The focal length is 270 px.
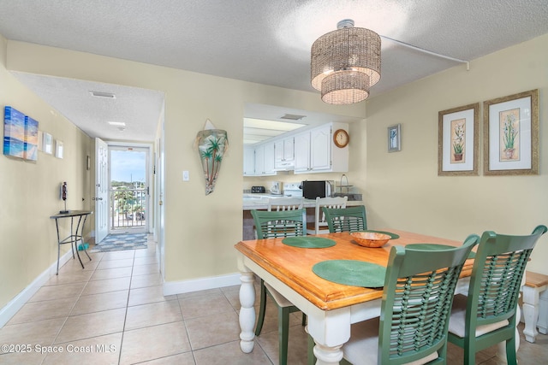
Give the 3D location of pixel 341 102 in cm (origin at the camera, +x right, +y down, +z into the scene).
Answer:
(50, -60, 204)

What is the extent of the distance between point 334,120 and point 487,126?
1.88 meters

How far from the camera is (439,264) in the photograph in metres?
0.95

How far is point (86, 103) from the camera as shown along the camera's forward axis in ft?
10.6

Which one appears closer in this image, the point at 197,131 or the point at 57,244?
the point at 197,131

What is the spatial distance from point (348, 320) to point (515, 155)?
227cm

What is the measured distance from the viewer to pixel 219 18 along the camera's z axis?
193 cm

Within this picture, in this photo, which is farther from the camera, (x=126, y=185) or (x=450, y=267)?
(x=126, y=185)

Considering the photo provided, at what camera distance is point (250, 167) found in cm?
666

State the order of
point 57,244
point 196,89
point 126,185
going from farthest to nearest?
1. point 126,185
2. point 57,244
3. point 196,89

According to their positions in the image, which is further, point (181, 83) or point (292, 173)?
point (292, 173)

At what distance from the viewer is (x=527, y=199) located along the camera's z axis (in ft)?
7.31

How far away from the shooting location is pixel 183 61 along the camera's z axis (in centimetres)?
263

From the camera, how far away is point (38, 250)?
2.97 metres

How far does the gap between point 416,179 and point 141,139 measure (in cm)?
524

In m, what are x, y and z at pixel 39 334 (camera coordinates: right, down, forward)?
(-1.74, 1.13, 2.03)

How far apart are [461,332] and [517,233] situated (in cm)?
153

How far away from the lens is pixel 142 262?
153 inches

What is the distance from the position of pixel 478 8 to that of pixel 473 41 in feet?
1.65

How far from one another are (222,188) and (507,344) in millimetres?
2531

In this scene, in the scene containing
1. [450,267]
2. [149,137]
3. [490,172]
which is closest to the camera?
[450,267]

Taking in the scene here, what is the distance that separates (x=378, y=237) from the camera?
184 cm

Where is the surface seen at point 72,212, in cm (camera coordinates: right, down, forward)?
(-272, 40, 369)
